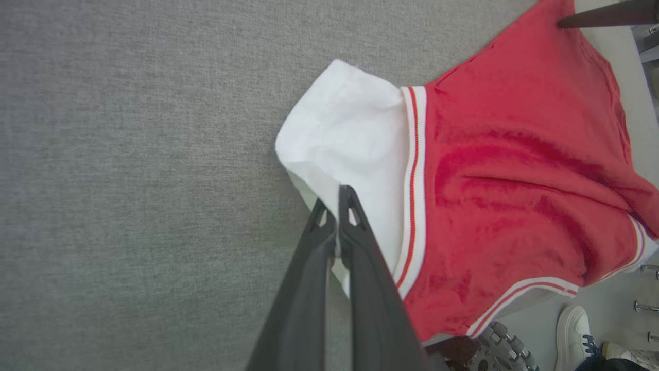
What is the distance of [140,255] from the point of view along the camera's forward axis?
0.378 ft

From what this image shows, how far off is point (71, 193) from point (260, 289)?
9.8 cm

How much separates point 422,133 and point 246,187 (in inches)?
4.48

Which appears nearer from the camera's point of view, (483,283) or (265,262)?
(265,262)

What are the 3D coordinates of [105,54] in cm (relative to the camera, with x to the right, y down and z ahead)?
(-10.4, -5.7, 11.2)

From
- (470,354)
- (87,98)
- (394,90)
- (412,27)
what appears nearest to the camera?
(87,98)

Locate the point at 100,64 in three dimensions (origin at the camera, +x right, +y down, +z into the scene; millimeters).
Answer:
(-105, -52, 111)

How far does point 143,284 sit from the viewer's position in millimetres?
116

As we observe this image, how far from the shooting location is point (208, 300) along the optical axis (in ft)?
0.414

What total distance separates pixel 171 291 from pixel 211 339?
0.034 meters

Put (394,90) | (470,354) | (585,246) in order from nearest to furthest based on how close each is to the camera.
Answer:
(394,90)
(585,246)
(470,354)

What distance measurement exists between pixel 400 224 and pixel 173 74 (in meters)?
0.150

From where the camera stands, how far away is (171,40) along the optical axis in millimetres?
123

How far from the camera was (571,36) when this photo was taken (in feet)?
0.841

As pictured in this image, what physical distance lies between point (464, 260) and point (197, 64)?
0.674 ft

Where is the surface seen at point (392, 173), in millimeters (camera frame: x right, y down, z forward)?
(41, -2, 158)

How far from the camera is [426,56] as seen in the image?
0.180 metres

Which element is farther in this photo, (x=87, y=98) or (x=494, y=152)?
(x=494, y=152)

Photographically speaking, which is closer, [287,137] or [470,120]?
[287,137]

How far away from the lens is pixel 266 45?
0.139m

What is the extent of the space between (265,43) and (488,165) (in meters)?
0.174

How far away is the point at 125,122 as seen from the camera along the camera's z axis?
11.4 cm

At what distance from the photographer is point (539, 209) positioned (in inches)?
8.01
